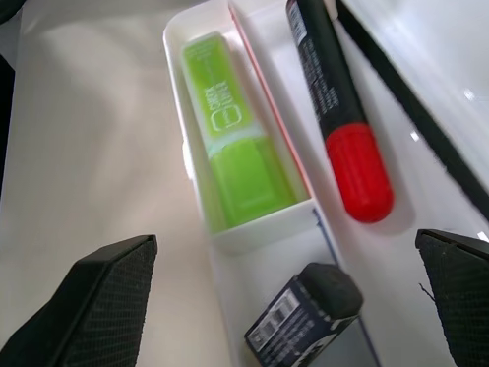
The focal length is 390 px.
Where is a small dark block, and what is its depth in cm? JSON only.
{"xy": [303, 321], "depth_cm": 9.4}
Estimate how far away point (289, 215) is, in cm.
12.1
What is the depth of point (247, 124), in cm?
14.1
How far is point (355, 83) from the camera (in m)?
0.153
